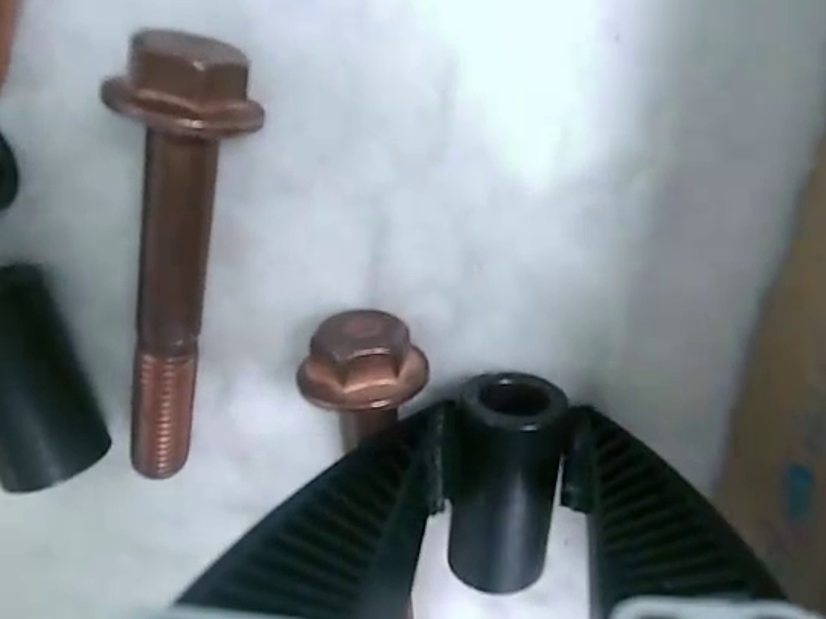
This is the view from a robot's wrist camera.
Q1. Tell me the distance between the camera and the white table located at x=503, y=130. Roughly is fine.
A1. I'd say 9 cm.

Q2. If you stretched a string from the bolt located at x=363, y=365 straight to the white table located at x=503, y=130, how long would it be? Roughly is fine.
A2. It comes to 4 cm.

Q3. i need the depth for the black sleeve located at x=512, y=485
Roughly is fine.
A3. 11 cm, roughly.

